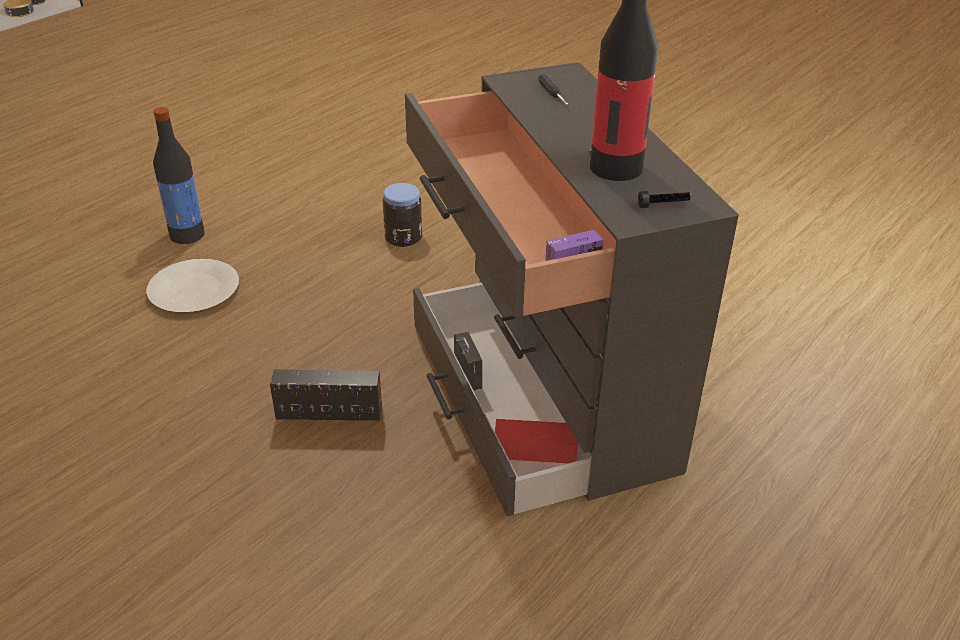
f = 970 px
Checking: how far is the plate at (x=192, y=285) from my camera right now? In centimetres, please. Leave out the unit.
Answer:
201
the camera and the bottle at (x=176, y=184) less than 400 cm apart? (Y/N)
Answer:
Y
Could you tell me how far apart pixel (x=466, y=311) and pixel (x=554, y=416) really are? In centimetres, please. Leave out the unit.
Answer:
32
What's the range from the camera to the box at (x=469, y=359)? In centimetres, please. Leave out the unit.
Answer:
172
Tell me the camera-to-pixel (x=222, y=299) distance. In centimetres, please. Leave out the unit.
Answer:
196
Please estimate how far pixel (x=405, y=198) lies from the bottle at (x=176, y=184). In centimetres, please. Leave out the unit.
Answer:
48
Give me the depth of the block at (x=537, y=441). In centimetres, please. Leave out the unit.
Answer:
160
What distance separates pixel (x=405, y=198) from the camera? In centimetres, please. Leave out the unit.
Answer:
207
